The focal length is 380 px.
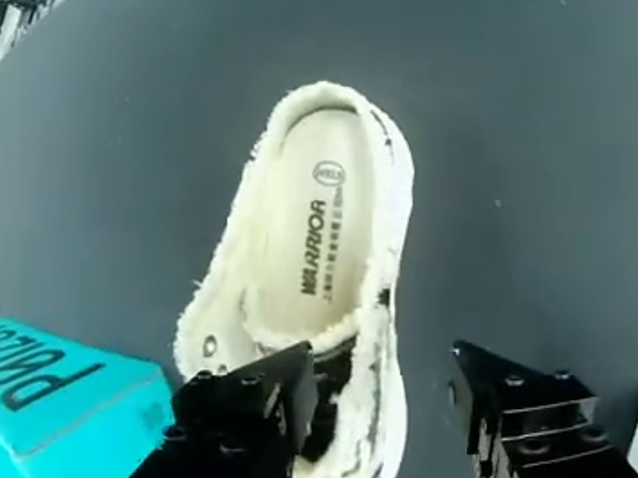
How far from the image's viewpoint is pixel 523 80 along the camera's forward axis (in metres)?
0.171

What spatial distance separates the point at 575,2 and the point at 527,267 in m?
0.162

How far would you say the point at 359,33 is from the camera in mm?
199

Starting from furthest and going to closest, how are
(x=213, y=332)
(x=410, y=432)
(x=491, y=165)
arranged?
(x=410, y=432)
(x=491, y=165)
(x=213, y=332)

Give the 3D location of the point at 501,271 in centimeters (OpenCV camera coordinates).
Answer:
(9.8, 1.9, 18.9)

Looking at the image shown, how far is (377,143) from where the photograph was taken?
0.156m

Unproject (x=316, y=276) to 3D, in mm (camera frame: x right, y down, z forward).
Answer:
(-2, 19, 190)

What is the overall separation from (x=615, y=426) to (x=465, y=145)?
21.2cm

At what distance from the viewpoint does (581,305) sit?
0.175 metres

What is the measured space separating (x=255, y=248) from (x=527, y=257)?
0.464 ft

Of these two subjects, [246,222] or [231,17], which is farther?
[231,17]

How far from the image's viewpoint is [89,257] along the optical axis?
0.304 meters

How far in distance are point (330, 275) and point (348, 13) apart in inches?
6.02

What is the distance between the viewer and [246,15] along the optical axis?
223mm

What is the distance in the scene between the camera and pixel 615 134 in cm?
15.6

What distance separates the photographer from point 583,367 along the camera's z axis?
17.7cm

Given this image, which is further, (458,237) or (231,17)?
(231,17)

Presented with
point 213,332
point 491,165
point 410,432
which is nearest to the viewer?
point 213,332

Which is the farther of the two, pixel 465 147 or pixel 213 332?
pixel 465 147

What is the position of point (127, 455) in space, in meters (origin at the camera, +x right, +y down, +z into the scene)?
(-0.149, 0.158, 0.222)

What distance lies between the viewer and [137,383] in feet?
0.836

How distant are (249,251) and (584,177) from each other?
17.7 centimetres

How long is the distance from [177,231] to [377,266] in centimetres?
17.3
